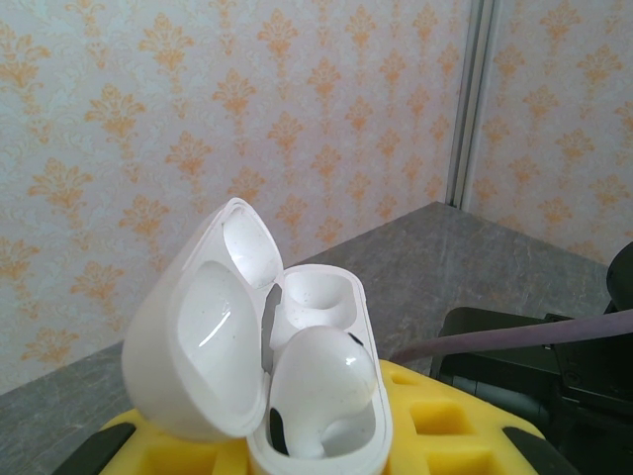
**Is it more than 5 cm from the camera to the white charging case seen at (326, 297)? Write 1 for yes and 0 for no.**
1

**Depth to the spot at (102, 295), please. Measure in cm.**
48 cm.

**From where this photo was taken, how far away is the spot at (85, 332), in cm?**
48 cm.

